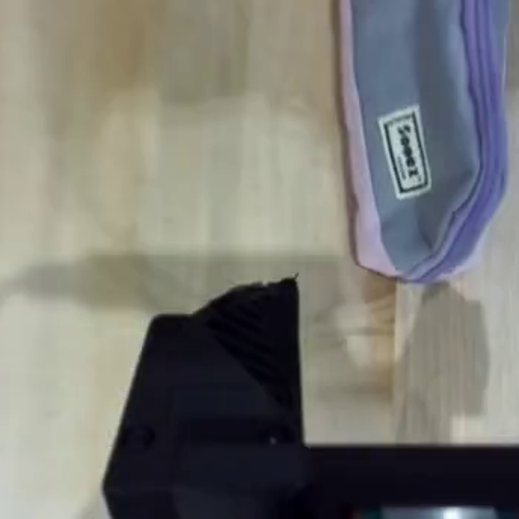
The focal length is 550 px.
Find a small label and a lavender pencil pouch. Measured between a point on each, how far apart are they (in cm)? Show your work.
Small label: pixel (400, 125), depth: about 25.5 cm
Lavender pencil pouch: pixel (424, 21), depth: about 24.6 cm
Difference across the image: about 4.5 cm
Depth difference = 25.5 - 24.6 = 0.9 cm
Total distance = sqrt(difference across the image^2 + depth difference^2) = sqrt(4.5^2 + 0.9^2) = 4.6 cm
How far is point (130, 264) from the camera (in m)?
0.293
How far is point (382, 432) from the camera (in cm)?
30.2
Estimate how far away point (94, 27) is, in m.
0.298
